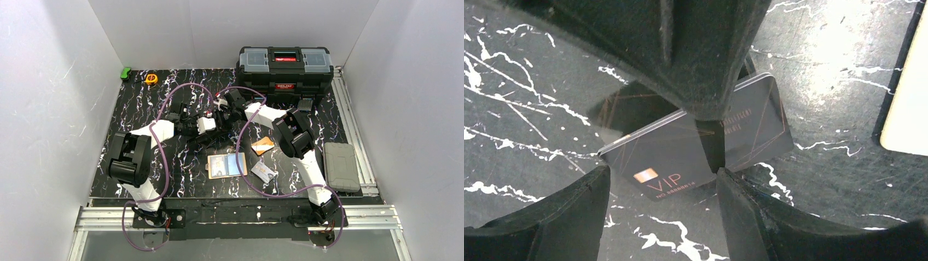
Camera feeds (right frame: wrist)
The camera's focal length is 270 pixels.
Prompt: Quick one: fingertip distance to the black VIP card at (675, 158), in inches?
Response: 0.5 in.

